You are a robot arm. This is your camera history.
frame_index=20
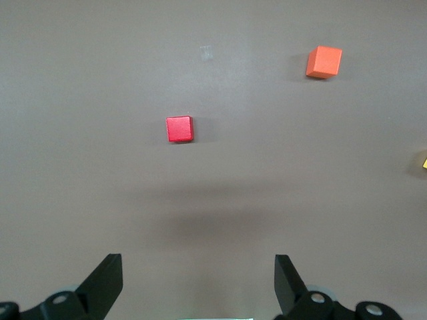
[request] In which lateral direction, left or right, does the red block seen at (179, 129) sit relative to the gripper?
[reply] left
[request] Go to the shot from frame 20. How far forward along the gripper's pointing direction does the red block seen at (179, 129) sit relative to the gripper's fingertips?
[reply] approx. 38cm
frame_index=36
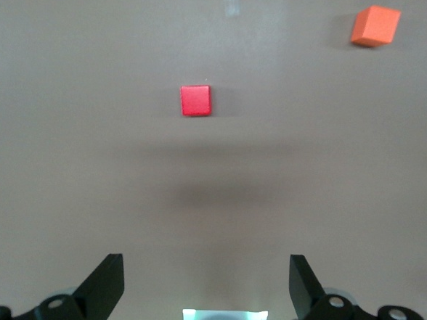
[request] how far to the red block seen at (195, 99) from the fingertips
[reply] approx. 36cm
